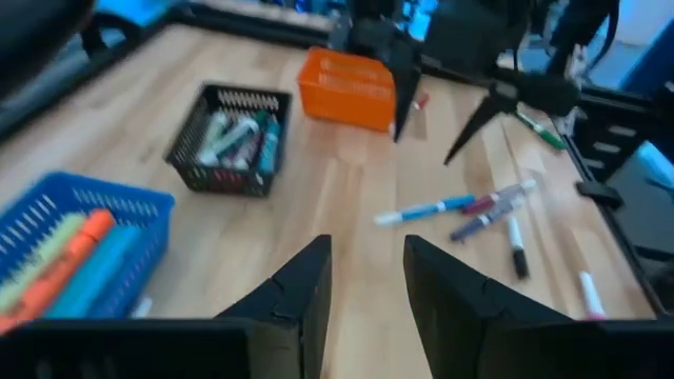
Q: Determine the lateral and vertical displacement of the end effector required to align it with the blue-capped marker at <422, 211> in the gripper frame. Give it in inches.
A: It's 3 inches right and 4 inches down in the gripper's frame.
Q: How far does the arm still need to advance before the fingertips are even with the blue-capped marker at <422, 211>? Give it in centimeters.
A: The blue-capped marker at <422, 211> is 26 centimeters ahead.
